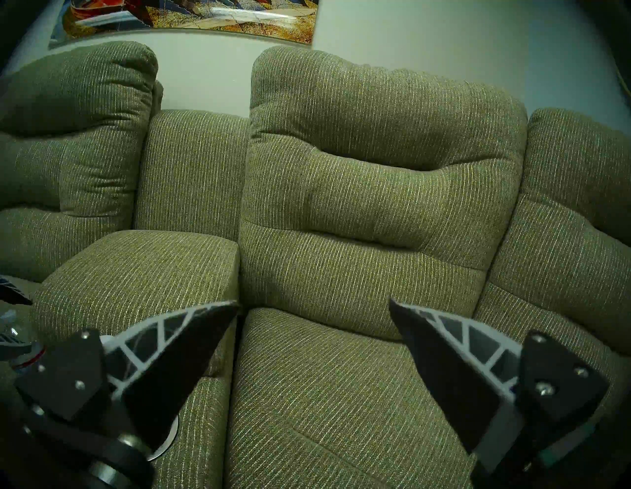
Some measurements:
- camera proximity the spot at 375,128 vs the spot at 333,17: spot at 375,128
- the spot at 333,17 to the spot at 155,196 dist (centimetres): 92
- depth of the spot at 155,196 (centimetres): 61
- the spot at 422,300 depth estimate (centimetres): 50
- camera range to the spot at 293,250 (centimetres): 58
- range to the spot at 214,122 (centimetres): 66
